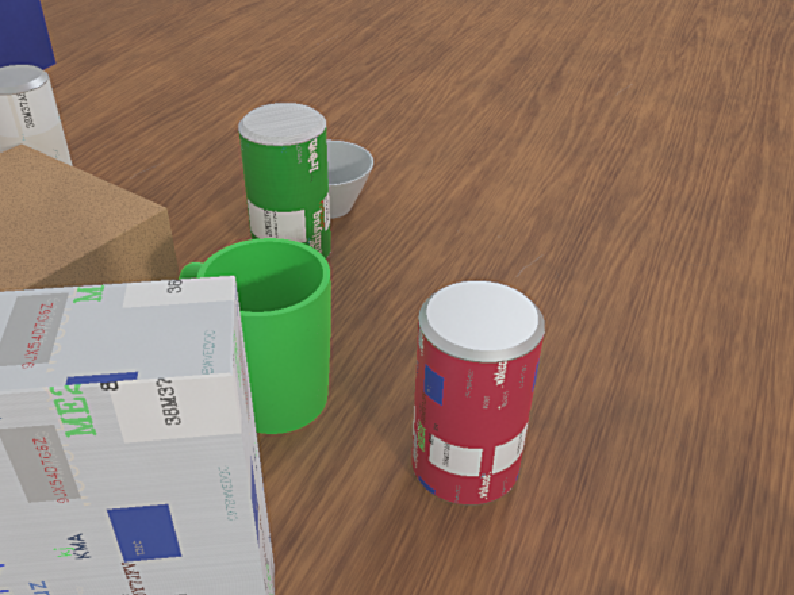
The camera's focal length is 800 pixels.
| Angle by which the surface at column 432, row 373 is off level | 90 degrees |
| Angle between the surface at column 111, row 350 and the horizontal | 0 degrees |
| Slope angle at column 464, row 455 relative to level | 90 degrees |
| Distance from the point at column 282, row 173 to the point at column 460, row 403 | 0.258 meters |
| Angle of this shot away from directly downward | 52 degrees |
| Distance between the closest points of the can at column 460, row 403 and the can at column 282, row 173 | 0.199 meters |
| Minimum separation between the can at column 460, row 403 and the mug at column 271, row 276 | 0.065 meters |
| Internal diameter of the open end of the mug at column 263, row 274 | 0.072 meters |
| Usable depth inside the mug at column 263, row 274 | 0.097 meters |
